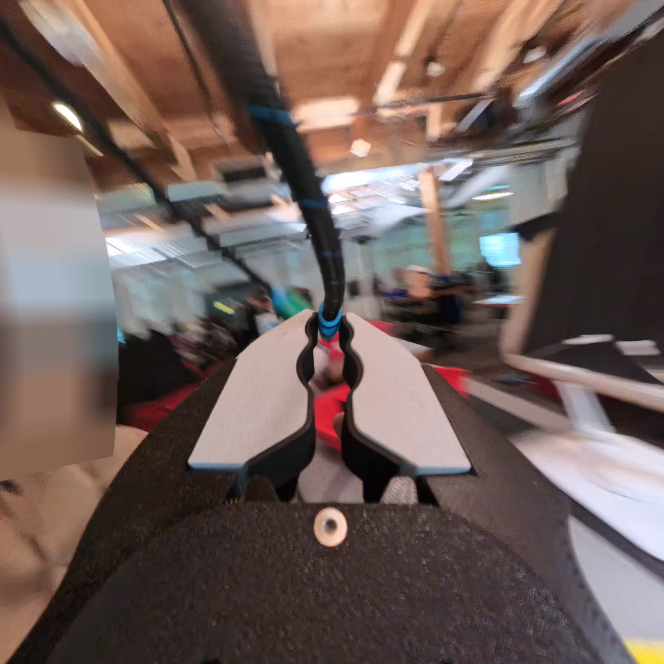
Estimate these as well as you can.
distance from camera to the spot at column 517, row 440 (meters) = 0.5
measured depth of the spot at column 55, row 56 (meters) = 2.3
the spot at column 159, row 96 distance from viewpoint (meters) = 2.9
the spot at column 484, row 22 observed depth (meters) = 2.9
